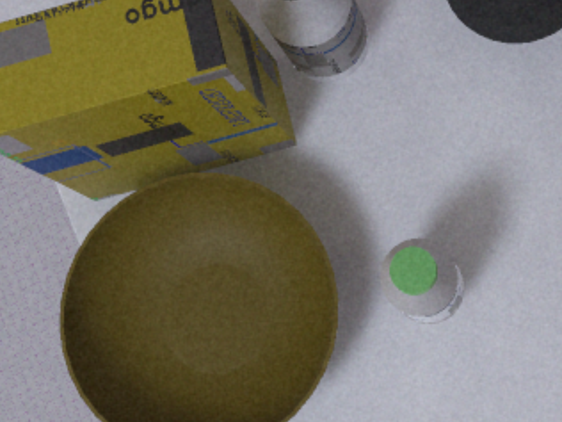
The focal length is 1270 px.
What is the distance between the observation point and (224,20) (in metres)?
0.79

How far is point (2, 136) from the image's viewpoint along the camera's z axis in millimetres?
784

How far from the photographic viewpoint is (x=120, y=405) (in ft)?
3.02

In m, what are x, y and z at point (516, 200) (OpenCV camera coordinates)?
(0.171, -0.008, 0.915)

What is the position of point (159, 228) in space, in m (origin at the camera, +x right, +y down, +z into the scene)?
(-0.088, 0.013, 0.947)

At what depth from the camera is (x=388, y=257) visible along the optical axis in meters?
0.84

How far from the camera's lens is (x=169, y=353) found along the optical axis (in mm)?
946

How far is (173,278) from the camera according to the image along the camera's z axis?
95.4 centimetres

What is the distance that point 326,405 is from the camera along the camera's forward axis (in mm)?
920

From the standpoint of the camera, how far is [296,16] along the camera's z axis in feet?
2.77

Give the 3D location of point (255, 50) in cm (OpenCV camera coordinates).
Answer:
(-1.8, -11.0, 87.9)

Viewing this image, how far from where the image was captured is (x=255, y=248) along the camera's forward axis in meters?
0.94
